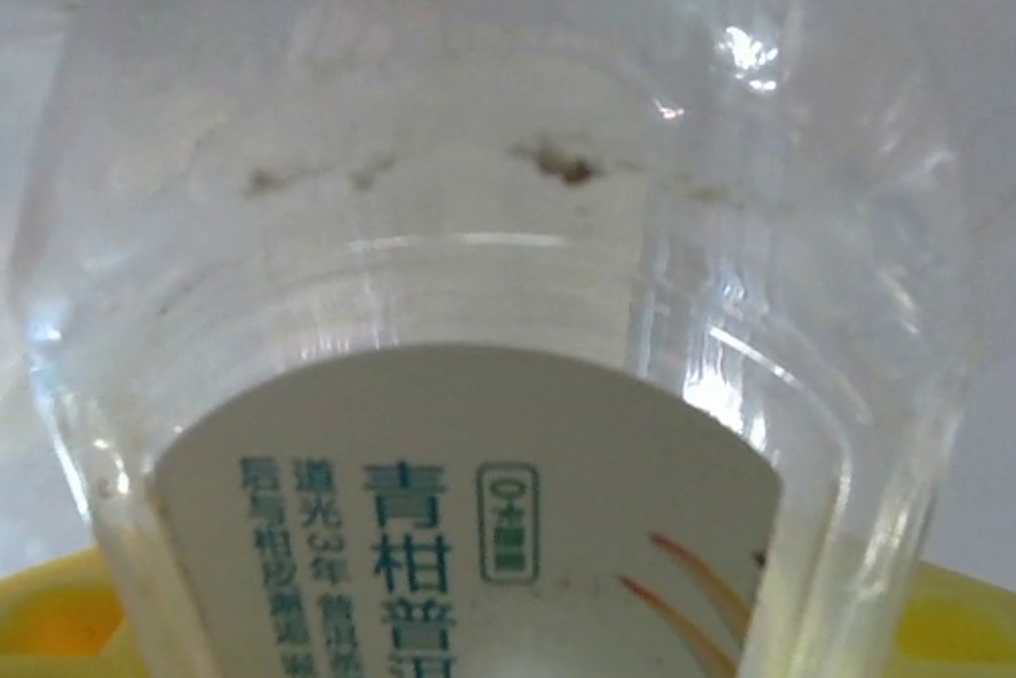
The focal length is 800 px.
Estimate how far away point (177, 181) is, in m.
0.139
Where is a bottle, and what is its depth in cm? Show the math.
Position in the image: (488, 256)
Endpoints: (13, 267), (960, 267)
Size in pixels = 960 - 13 = 947 px
True size ≈ 17.0 cm
Depth = focal length · true size / size in pixels = 800 · 17.0 / 947 = 14.4 cm
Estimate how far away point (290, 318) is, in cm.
14.5
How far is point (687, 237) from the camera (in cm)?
13.8
